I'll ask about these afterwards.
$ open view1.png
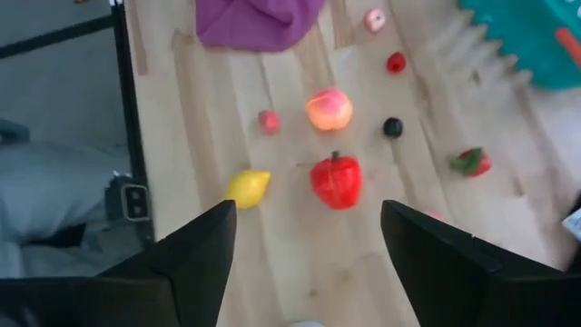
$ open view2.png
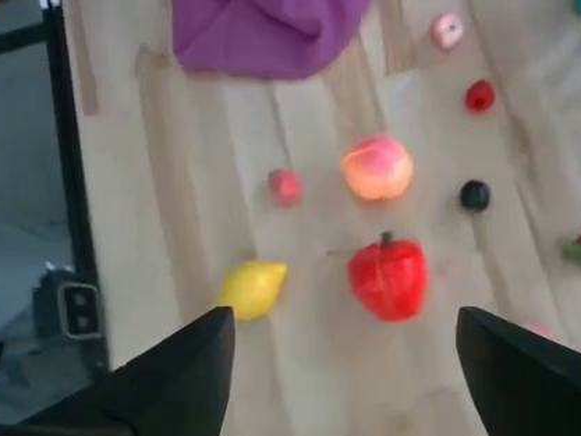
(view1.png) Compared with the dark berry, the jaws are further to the left in the image.
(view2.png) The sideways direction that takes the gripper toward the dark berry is right.
